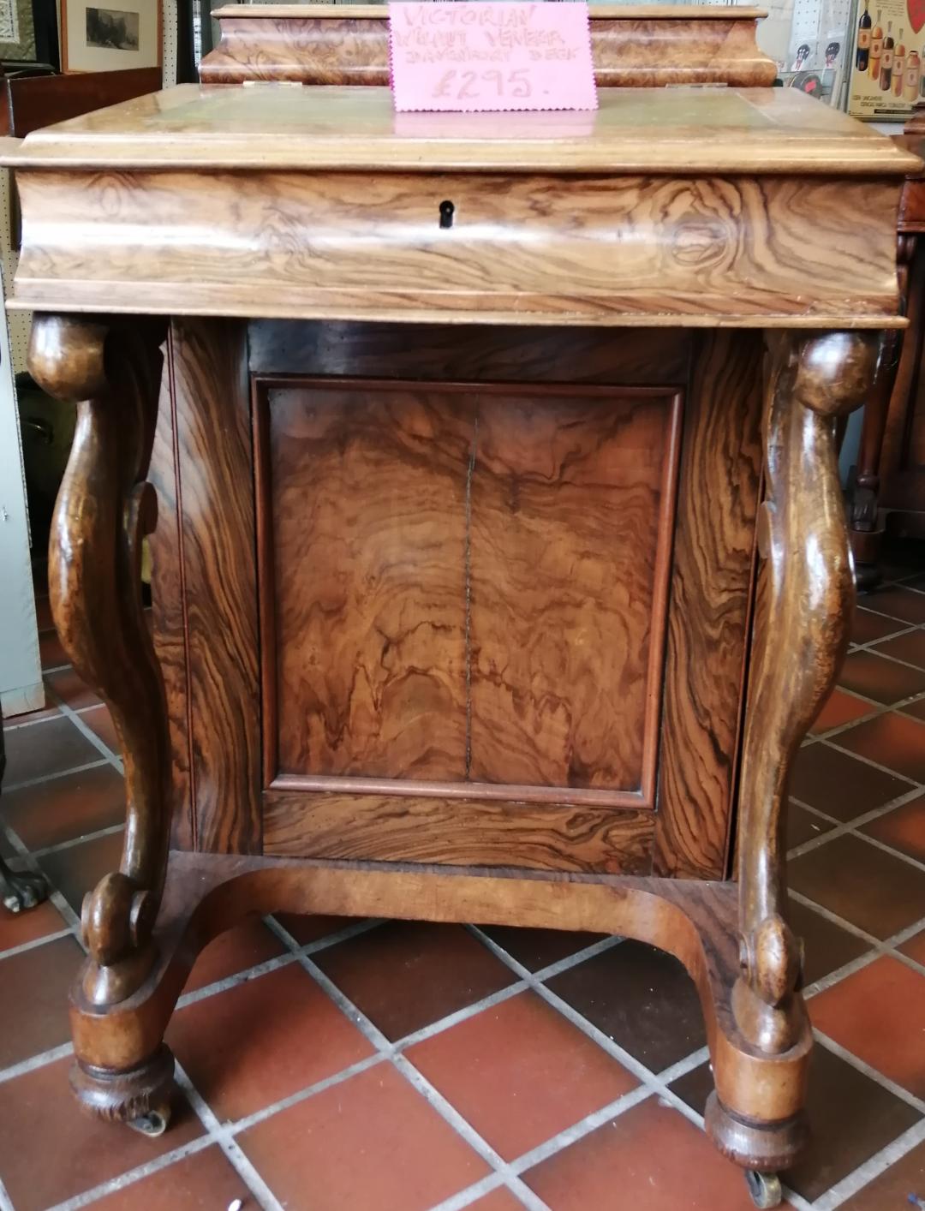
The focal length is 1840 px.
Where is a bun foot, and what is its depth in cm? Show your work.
Position in the image: (128, 1093)
Edge pixels: (72, 1088), (171, 1094)
Size in pixels = sqrt((171 - 72)**2 + (1094 - 1088)**2) = 99 px
Actual size ~ 6.7 cm
Distance from the camera = focal length * actual size / size in pixels = 1840 * 6.7 / 99 = 124.5 cm
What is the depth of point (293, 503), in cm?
133.7
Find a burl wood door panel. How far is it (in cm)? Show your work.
Position in the image: (458, 591)
Edge pixels: (158, 562), (748, 620)
Size in pixels = sqrt((748 - 158)**2 + (620 - 562)**2) = 593 px
Actual size ~ 43.3 cm
Distance from the camera = focal length * actual size / size in pixels = 1840 * 43.3 / 593 = 134.4 cm
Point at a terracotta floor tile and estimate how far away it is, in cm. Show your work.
Position in the image: (520, 1072)
Edge pixels: (408, 1058), (631, 1087)
Size in pixels = sqrt((631 - 408)**2 + (1087 - 1058)**2) = 225 px
Actual size ~ 16.2 cm
Distance from the camera = focal length * actual size / size in pixels = 1840 * 16.2 / 225 = 132.5 cm
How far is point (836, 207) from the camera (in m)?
1.062
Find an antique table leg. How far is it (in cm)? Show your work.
Position in the image: (114, 654)
Edge pixels: (96, 321), (144, 1126)
Size in pixels = sqrt((144 - 96)**2 + (1126 - 321)**2) = 806 px
Actual size ~ 52.5 cm
Distance from the camera = focal length * actual size / size in pixels = 1840 * 52.5 / 806 = 119.9 cm
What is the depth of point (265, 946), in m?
1.472
